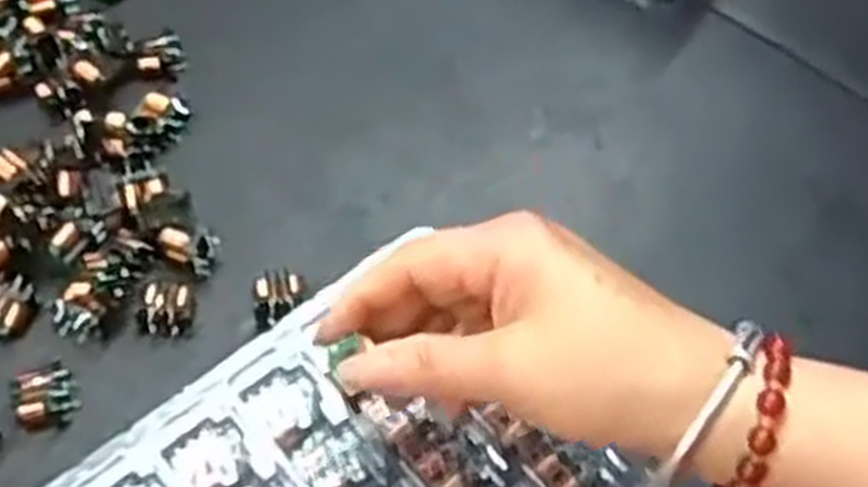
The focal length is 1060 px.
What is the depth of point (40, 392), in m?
0.392
